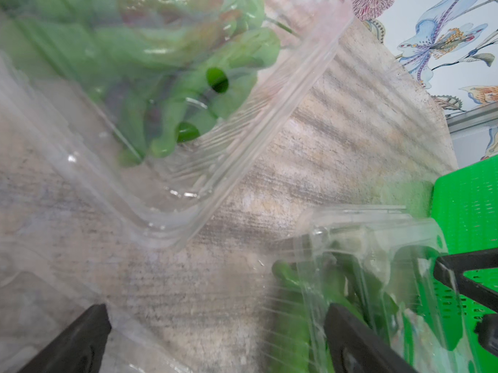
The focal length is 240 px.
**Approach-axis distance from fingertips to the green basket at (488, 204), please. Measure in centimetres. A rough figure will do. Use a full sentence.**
In the pointing direction, the distance still to close between the jaws and the green basket at (488, 204) is 18cm.

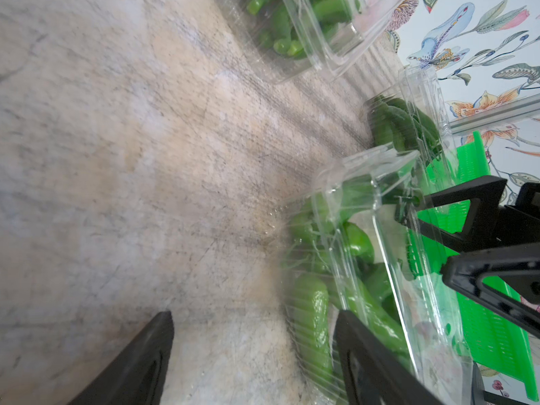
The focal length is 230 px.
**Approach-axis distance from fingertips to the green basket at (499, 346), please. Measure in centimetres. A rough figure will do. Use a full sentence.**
In the pointing direction, the distance still to close between the jaws and the green basket at (499, 346) is 11cm.

